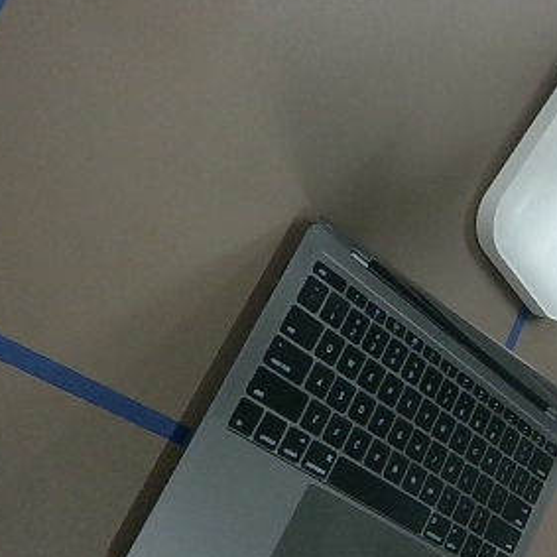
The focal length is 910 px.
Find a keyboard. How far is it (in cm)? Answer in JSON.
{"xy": [351, 398], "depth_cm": 52.3}
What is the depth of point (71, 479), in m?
0.432
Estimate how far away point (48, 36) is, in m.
0.398
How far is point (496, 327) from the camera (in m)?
0.606
